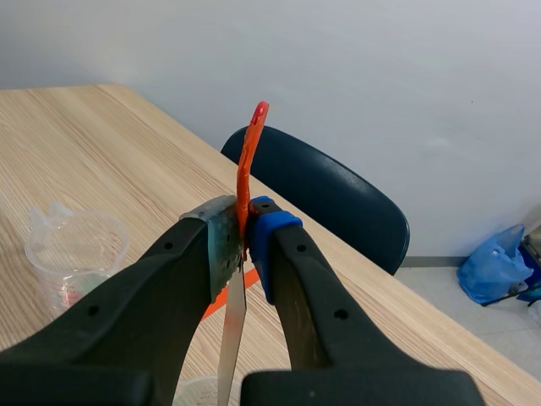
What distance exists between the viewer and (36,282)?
14.84 inches

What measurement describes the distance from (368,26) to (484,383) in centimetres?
85.9

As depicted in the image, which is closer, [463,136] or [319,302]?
[319,302]

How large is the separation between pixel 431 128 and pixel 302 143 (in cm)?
71.4

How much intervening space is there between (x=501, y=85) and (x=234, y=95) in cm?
91.6

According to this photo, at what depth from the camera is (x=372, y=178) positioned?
1.28 m

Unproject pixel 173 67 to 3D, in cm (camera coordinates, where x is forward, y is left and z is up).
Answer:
(85.8, 26.6, 34.8)

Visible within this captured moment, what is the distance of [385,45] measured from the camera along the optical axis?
944mm

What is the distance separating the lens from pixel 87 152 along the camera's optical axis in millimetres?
591

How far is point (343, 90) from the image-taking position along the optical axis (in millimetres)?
1011

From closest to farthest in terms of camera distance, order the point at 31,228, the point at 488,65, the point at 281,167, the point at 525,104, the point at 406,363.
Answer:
the point at 406,363, the point at 31,228, the point at 281,167, the point at 488,65, the point at 525,104

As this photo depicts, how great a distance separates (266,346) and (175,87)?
73.9cm

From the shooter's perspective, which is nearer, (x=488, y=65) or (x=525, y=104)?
(x=488, y=65)

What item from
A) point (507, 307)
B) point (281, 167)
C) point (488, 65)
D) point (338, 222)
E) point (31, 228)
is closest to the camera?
point (31, 228)

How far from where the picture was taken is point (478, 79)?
108.8 cm

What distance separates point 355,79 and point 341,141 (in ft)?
0.71

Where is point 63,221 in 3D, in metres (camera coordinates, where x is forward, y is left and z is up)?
(0.358, 0.232, -0.022)

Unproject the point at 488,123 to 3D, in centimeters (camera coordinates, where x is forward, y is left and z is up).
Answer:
(122.2, -79.4, 29.0)

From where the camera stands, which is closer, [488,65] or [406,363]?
[406,363]

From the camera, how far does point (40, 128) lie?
0.61 m

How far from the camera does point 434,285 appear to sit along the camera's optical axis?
1765 mm

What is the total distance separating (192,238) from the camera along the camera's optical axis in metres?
0.09

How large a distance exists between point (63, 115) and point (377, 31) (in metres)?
0.81
